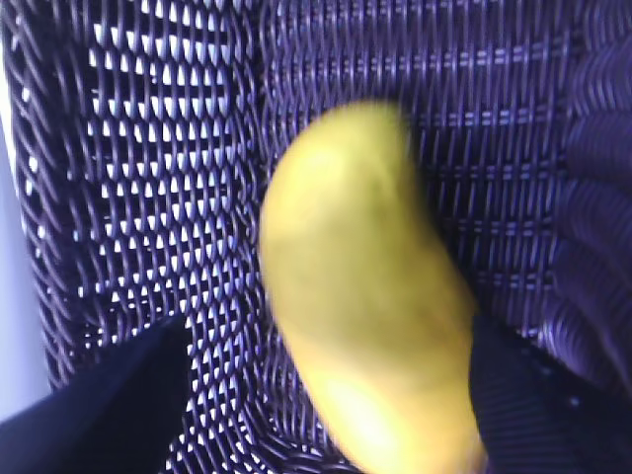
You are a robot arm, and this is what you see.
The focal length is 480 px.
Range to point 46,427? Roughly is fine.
7 cm
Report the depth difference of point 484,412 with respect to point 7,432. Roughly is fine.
4 cm
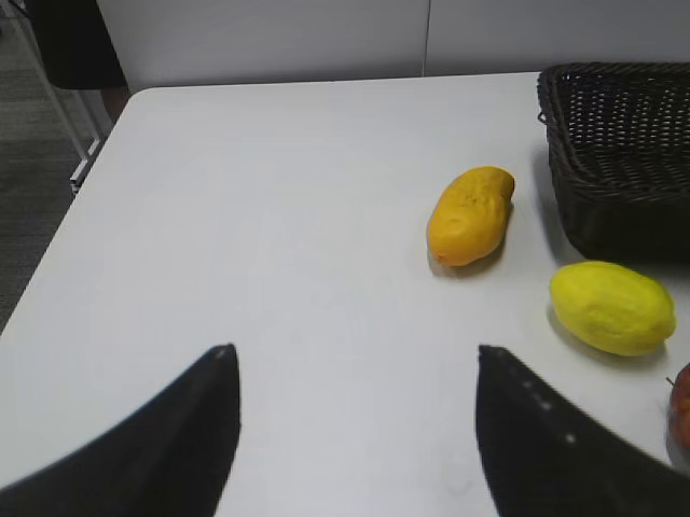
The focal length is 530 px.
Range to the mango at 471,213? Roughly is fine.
45 cm
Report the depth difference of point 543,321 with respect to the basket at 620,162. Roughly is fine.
-13 cm
